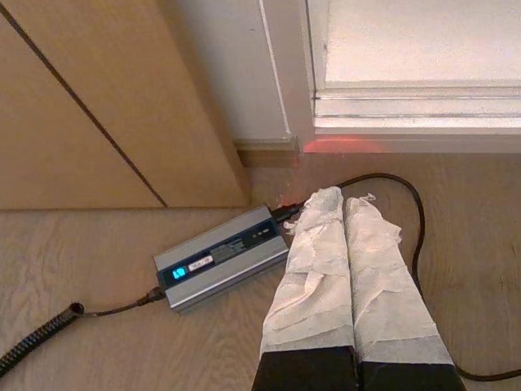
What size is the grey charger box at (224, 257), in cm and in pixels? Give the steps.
Real size ~ 22.3 cm
Edges: (161, 287), (279, 232)
Size in pixels = sqrt((279 - 161)**2 + (287 - 232)**2) = 130 px
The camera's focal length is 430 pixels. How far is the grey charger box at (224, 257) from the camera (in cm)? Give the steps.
Distance = focal length * real size / size in pixels = 430 * 22.3 / 130 = 73.8 cm
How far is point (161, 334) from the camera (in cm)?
75.9
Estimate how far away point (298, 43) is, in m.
0.630
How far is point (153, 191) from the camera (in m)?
0.781
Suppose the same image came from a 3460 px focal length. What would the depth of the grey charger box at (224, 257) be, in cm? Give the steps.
Distance = focal length * real size / size in pixels = 3460 * 22.3 / 130 = 593.5 cm
